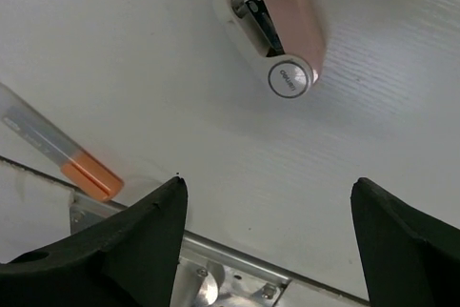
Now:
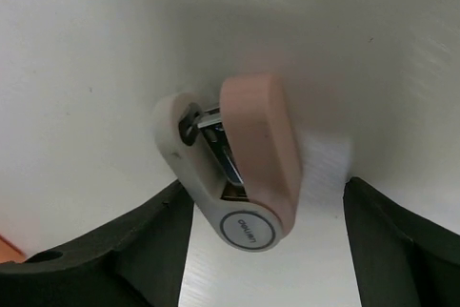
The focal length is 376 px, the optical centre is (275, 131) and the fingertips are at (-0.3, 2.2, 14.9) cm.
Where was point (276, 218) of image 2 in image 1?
[307, 65]
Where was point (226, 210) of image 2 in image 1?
[271, 63]
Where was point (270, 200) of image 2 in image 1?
[300, 50]
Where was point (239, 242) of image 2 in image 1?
[283, 93]
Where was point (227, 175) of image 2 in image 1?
[269, 41]
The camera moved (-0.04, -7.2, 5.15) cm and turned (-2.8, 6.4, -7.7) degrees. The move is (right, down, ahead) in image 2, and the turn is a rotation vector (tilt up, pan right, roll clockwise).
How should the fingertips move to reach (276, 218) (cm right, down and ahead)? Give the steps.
In image 1: (307, 65)
Lens distortion: small
Corrected for the turn = (307, 65) rotated by (2.8, -6.4, 7.7) degrees = (275, 48)
Disparity in y = 48 - 218 = -170 px
Pixels from centre = 48 - 131 = -83 px
Depth = (focal length * move down - pixels from centre * move ahead) / disparity = (376 * (-7.2) - (-83) * 5.15) / (-170) = (-2707.2 - (-427.45)) / (-170) = -2279.75 / (-170) = 13.4 cm
Right of the camera = (x - centre x) * depth / focal length = (276 - 275) * 13.4 / 376 = 0.0 cm
Down from the camera = (y - centre y) * depth / focal length = (218 - 131) * 13.4 / 376 = 3.1 cm
From the fingertips = (right, down, depth) - fingertips = (0.0, 3.1, 13.4) - (-0.3, 2.2, 14.9) = (0.3, 0.9, -1.5) cm
Is that point where the fingertips would close? yes
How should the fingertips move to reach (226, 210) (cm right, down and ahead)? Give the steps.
In image 1: (271, 63)
Lens distortion: small
Corrected for the turn = (271, 63) rotated by (2.8, -6.4, 7.7) degrees = (239, 41)
Disparity in y = 41 - 210 = -169 px
Pixels from centre = 41 - 131 = -90 px
Depth = (focal length * move down - pixels from centre * move ahead) / disparity = (376 * (-7.2) - (-90) * 5.15) / (-169) = (-2707.2 - (-463.5)) / (-169) = -2243.7 / (-169) = 13.3 cm
Right of the camera = (x - centre x) * depth / focal length = (226 - 275) * 13.3 / 376 = -1.7 cm
Down from the camera = (y - centre y) * depth / focal length = (210 - 131) * 13.3 / 376 = 2.8 cm
From the fingertips = (right, down, depth) - fingertips = (-1.7, 2.8, 13.3) - (-0.3, 2.2, 14.9) = (-1.4, 0.6, -1.6) cm
Is that point where the fingertips would close? yes
